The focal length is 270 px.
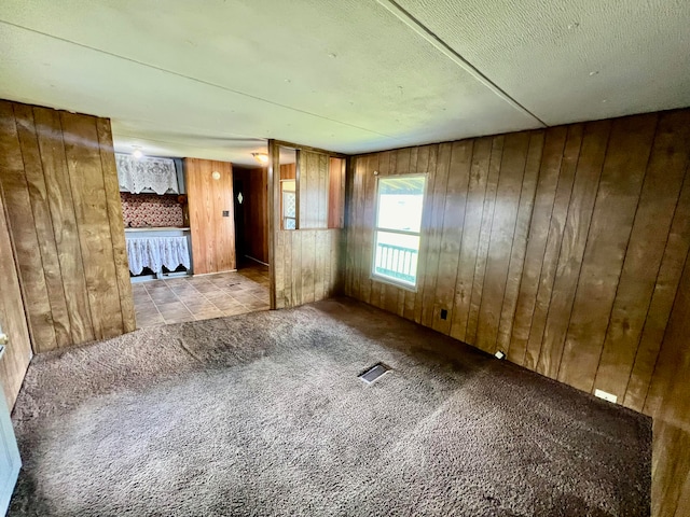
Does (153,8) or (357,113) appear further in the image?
(357,113)

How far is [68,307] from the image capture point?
2582mm

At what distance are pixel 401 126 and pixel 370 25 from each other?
1.48 m

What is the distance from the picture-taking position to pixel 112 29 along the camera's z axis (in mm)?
1149

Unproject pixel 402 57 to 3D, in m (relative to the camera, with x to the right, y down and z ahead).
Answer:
(0.28, -0.97, 1.30)

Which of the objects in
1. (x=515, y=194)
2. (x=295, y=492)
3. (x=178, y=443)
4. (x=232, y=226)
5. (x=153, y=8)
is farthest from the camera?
(x=232, y=226)

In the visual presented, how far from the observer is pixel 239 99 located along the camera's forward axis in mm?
1942

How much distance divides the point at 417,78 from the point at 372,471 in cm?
222

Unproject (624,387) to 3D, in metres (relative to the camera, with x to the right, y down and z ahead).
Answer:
(2.14, 0.99, 2.06)

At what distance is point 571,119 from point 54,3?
3028 millimetres

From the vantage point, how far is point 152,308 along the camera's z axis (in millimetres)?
3719

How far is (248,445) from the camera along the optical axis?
5.38 ft

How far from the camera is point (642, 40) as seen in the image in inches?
42.4

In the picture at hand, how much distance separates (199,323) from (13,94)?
2483mm

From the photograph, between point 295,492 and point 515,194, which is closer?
point 295,492

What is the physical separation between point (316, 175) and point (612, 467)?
392 centimetres

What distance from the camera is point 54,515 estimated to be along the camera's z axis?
1227 millimetres

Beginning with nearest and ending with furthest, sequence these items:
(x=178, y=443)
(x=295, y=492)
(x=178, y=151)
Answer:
(x=295, y=492) → (x=178, y=443) → (x=178, y=151)

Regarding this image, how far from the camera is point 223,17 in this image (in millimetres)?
1054

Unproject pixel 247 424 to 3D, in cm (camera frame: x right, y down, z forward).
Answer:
(-65, 111, 180)

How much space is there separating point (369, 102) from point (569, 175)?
177 centimetres

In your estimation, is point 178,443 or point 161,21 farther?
point 178,443

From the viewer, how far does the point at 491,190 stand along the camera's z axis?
2.71m
